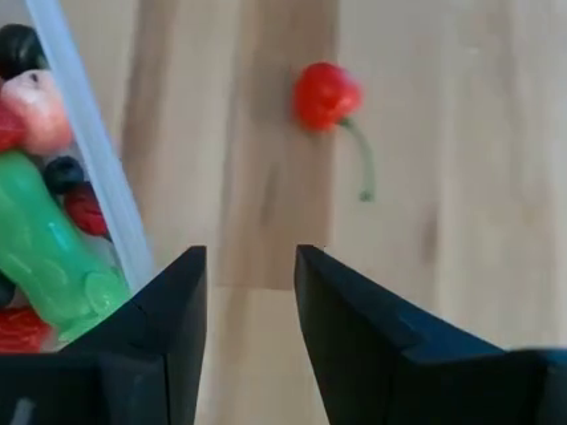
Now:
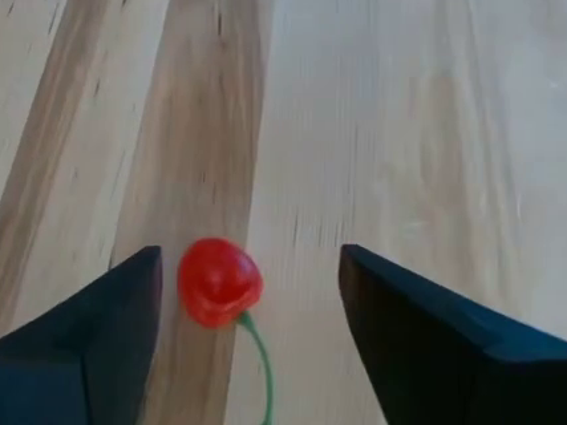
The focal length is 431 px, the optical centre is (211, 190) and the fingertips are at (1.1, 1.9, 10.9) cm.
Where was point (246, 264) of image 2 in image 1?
[348, 78]
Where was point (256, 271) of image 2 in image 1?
[355, 83]
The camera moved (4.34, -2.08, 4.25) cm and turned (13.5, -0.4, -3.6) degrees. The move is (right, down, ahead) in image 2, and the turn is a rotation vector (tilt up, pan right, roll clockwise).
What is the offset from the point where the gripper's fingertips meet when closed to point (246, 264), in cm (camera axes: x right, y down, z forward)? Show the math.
In image 1: (348, 78)
Lens distortion: small
With the camera's turn undone = (348, 78) rotated by (-13.5, 0.4, 3.6) degrees = (351, 190)
Shift in x = 351 - 246 = 105 px
Pixels from centre = 351 - 211 = 140 px
Depth = (focal length * move right - pixels from centre * move ahead) / shift = (431 * 4.34 - 140 * 4.25) / 105 = (1870.54 - 595) / 105 = 1275.54 / 105 = 12.1 cm
Right of the camera = (x - centre x) * depth / focal length = (246 - 211) * 12.1 / 431 = 1.0 cm
Down from the camera = (y - centre y) * depth / focal length = (264 - 190) * 12.1 / 431 = 2.1 cm
Offset = (right, down, depth) - fingertips = (1.0, 2.1, 12.1) - (1.1, 1.9, 10.9) = (-0.1, 0.2, 1.2) cm
Between the fingers? maybe
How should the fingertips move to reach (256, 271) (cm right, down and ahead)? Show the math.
In image 1: (355, 83)
Lens distortion: small
With the camera's turn undone = (355, 83) rotated by (-13.5, 0.4, 3.6) degrees = (358, 196)
Shift in x = 358 - 256 = 102 px
Pixels from centre = 358 - 211 = 147 px
Depth = (focal length * move right - pixels from centre * move ahead) / shift = (431 * 4.34 - 147 * 4.25) / 102 = (1870.54 - 624.75) / 102 = 1245.79 / 102 = 12.2 cm
Right of the camera = (x - centre x) * depth / focal length = (256 - 211) * 12.2 / 431 = 1.3 cm
Down from the camera = (y - centre y) * depth / focal length = (271 - 190) * 12.2 / 431 = 2.3 cm
Offset = (right, down, depth) - fingertips = (1.3, 2.3, 12.2) - (1.1, 1.9, 10.9) = (0.2, 0.4, 1.3) cm
Between the fingers? maybe
